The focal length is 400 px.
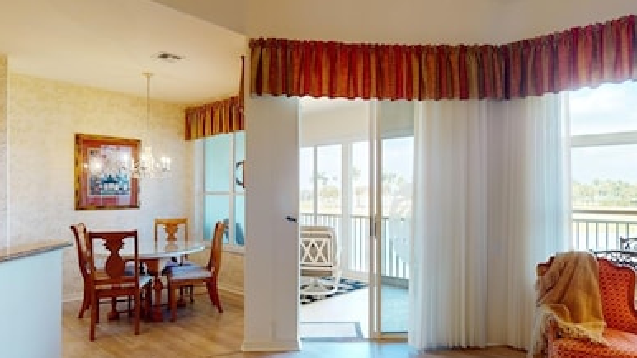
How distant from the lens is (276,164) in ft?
11.0

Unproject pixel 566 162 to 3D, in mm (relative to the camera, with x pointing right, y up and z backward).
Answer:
(2008, 130, -3142)

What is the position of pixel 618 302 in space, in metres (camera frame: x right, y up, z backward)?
(1.95, -0.80, -2.49)

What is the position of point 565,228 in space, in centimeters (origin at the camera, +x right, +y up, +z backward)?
(199, -40, -313)

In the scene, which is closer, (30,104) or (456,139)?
(456,139)

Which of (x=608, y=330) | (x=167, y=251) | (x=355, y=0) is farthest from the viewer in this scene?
(x=167, y=251)

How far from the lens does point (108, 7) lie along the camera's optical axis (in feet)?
9.17

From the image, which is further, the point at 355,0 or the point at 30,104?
the point at 30,104

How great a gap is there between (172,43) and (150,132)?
2379 mm

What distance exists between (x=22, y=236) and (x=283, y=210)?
308 centimetres

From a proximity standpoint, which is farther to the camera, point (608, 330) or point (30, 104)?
point (30, 104)

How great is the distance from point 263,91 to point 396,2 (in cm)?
138

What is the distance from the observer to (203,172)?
5980mm

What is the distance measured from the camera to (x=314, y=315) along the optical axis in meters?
4.20

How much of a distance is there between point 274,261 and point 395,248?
1.09 meters

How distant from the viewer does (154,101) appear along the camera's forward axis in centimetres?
558

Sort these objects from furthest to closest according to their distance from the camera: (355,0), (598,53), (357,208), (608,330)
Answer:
(357,208) → (355,0) → (598,53) → (608,330)

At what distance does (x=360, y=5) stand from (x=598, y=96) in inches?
81.1

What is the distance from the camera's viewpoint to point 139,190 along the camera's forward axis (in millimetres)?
5369

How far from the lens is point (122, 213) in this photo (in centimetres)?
521

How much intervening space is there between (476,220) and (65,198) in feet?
14.8

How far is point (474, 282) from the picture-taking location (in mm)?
3366

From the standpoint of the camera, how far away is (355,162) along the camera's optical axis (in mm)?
6048
